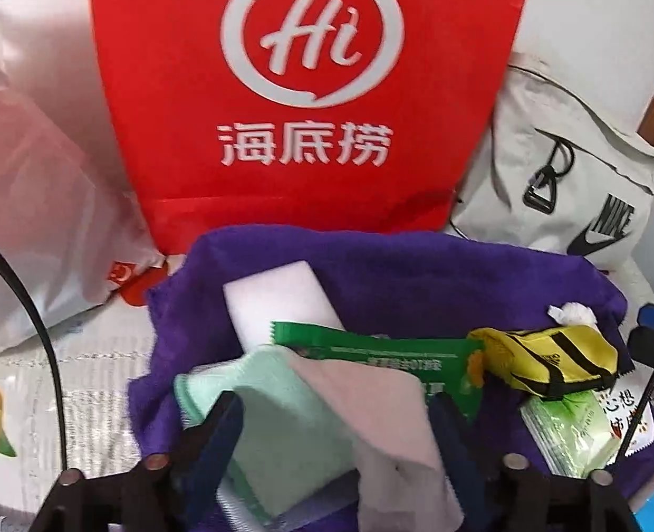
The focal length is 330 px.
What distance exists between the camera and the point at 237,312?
0.529 ft

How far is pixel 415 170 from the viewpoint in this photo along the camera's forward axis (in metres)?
0.197

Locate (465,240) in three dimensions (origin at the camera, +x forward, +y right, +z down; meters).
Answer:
(0.224, 0.101, -0.021)

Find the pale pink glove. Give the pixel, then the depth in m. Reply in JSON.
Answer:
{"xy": [393, 453], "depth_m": 0.088}

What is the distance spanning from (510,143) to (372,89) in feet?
0.432

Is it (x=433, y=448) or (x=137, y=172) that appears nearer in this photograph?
(x=433, y=448)

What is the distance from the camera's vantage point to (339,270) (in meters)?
0.211

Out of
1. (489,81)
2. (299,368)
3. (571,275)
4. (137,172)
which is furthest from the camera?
(571,275)

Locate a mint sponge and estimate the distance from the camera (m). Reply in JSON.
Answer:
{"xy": [283, 437], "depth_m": 0.107}

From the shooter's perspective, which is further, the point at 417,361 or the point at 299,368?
the point at 417,361

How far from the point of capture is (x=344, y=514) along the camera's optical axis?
0.121 meters

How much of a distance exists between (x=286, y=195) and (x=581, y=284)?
0.859ft

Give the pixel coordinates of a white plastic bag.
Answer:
(13,199)

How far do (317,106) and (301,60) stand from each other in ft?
0.092

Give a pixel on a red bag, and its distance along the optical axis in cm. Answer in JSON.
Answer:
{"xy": [309, 78], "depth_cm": 14.5}

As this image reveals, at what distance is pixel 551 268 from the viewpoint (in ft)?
0.767

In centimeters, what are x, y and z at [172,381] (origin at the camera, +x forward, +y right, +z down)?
(12.9, -7.1, 5.0)

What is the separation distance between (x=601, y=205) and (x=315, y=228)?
262mm

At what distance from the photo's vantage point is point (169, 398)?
12.5cm

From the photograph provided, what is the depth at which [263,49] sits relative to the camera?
0.427 feet

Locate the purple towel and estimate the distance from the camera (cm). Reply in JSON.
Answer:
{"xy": [393, 274], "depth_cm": 22.1}

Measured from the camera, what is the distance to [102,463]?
126 millimetres
